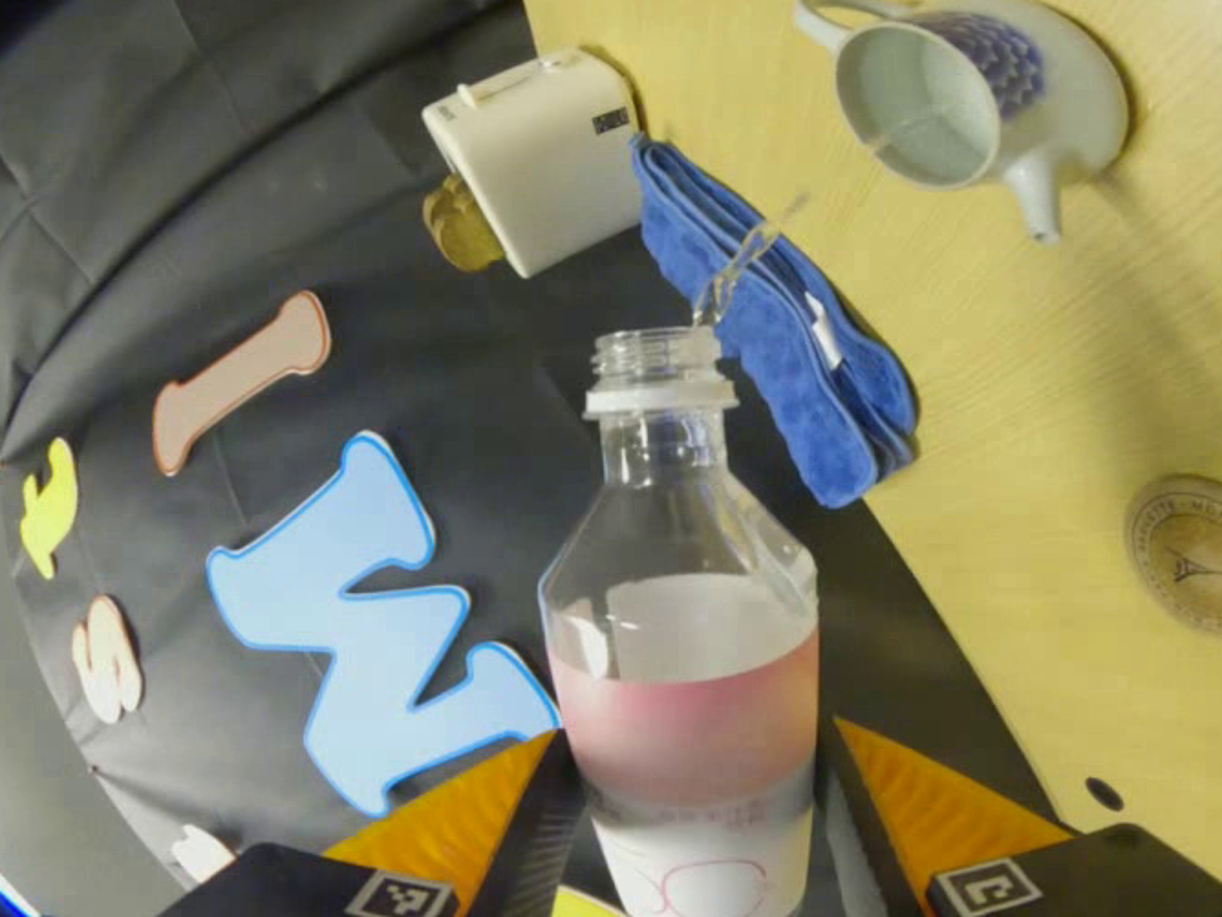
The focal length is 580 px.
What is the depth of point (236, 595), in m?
0.506
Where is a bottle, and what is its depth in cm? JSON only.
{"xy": [683, 577], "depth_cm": 10.1}
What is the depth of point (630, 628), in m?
0.100
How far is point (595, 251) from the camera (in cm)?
55.8
